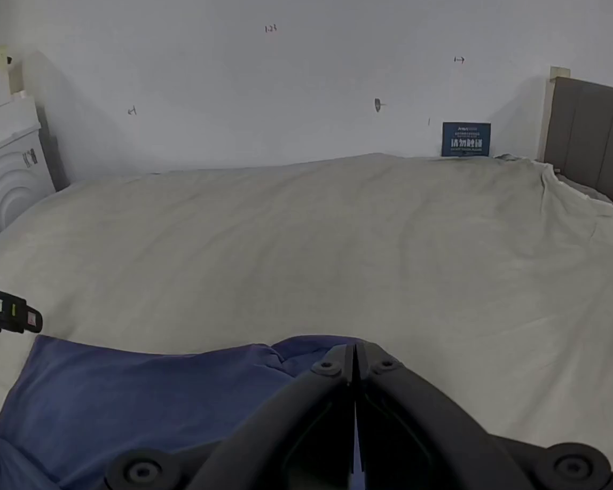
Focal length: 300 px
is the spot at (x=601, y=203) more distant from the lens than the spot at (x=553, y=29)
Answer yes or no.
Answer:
no
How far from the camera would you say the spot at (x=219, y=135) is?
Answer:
41.6 in
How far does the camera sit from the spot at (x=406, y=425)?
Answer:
2.6 in
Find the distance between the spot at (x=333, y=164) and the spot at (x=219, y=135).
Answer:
18.1 in
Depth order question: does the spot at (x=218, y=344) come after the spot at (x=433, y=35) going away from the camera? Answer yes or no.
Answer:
no
